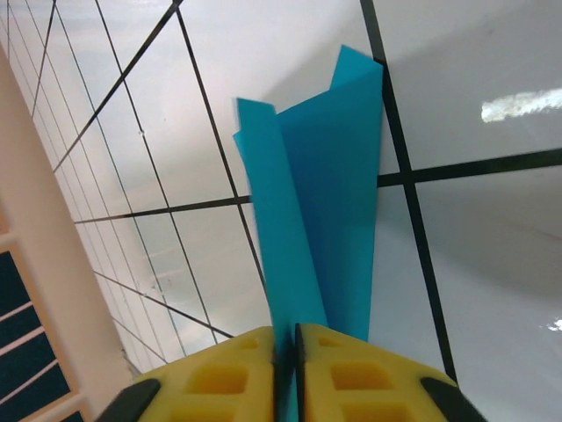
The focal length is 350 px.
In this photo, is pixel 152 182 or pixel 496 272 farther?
pixel 152 182

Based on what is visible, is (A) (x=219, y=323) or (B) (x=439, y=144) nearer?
(B) (x=439, y=144)

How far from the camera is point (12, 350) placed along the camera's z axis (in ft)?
2.080

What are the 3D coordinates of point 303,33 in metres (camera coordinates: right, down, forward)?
(0.008, -0.061, 0.117)

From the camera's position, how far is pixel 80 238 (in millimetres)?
686

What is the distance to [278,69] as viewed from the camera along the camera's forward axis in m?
0.130

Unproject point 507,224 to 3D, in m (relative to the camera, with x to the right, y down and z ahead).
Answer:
(0.058, 0.003, 0.089)

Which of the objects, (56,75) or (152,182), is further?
(56,75)

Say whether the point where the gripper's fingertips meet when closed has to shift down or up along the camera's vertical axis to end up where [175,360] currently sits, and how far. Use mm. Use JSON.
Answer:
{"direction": "down", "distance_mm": 138}

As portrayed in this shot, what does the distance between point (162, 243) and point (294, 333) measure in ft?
0.794

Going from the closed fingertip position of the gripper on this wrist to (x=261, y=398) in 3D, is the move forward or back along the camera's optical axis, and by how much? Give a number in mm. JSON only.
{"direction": "back", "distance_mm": 36}

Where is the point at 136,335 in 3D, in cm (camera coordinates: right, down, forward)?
(-23.3, 19.5, 55.7)

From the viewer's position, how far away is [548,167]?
0.078m

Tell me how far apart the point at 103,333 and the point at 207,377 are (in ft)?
2.523

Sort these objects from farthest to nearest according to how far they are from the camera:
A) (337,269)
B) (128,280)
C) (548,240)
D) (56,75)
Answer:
(128,280), (56,75), (337,269), (548,240)

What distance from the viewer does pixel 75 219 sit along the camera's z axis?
0.627 m

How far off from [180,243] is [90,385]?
2.079 ft

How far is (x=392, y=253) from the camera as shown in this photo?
11.9 cm

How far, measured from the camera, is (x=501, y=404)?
10.7cm

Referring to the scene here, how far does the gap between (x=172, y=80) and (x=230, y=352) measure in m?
0.166

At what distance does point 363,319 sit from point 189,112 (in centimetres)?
14.0

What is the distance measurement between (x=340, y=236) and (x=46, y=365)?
767 mm

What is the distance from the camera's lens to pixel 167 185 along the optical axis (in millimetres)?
249

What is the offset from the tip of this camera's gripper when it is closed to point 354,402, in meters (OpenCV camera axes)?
(0.010, -0.003, -0.036)

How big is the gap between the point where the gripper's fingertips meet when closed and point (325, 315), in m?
0.058

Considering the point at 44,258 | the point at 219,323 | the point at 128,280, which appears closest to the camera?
the point at 219,323

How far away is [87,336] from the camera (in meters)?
0.700
